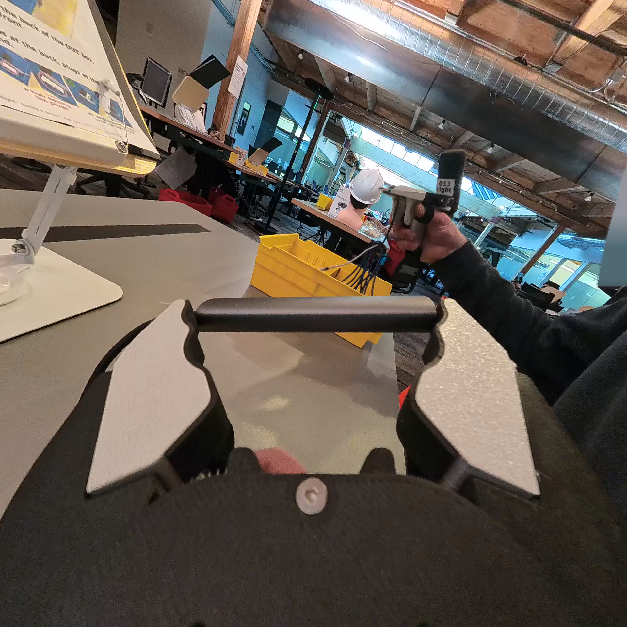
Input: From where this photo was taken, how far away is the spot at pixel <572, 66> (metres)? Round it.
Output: Approximately 2.93 m.
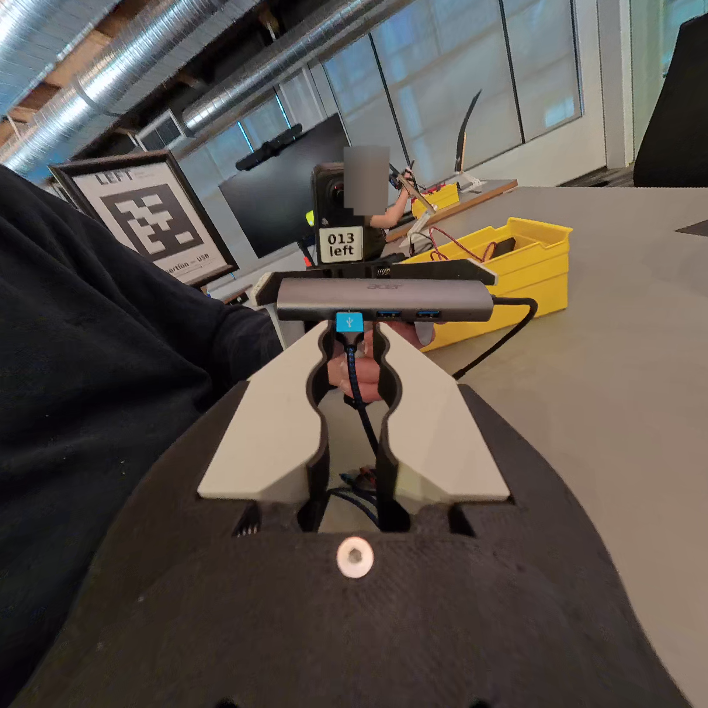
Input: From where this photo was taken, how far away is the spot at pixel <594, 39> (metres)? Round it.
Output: Approximately 3.59 m.
